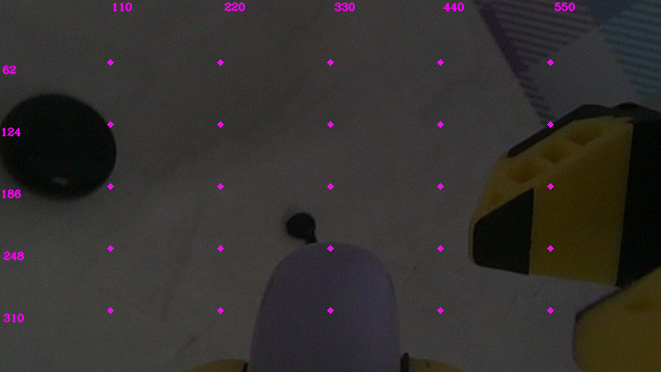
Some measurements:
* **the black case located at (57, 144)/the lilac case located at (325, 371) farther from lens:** The black case.
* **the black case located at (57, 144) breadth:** 4.8 cm.
